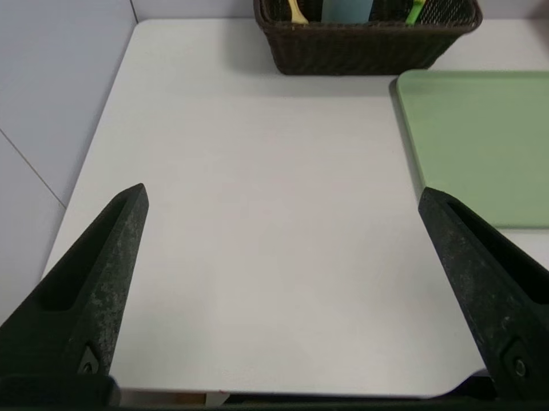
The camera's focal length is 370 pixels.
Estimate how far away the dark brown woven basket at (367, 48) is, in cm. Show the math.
True size ≈ 24.7 cm
Edges: (266, 37), (458, 37)
Apparent size = 458 - 266 = 192 px
Distance from the camera = focal length × true size / apparent size = 370 × 24.7 / 192 = 47.6 cm
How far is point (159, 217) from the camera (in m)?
0.430
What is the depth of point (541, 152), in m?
0.463
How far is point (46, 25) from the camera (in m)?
0.402
